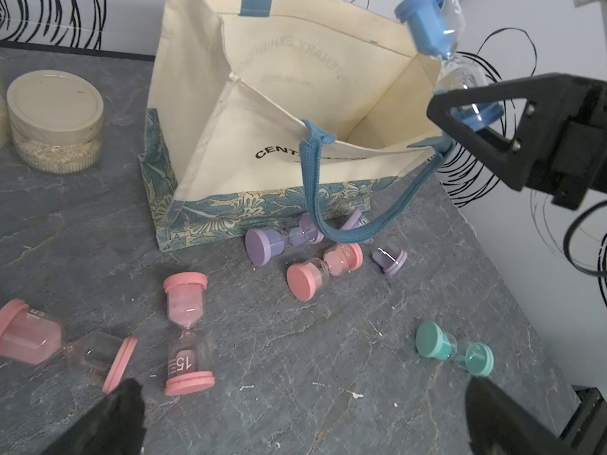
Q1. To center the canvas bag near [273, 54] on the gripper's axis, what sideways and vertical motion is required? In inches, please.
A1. In the end effector's frame, pointing the fingers straight at the canvas bag near [273, 54] calls for a shift of 1.3 in left and 1.6 in up.

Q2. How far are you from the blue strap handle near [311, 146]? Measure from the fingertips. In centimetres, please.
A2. The gap from the gripper tips to the blue strap handle near [311, 146] is around 19.4 cm.

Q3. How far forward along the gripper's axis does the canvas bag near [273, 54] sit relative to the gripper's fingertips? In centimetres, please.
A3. The approach-axis offset between the TCP and the canvas bag near [273, 54] is 36.9 cm.

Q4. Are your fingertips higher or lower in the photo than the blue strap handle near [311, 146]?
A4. The fingertips are lower in the photo.

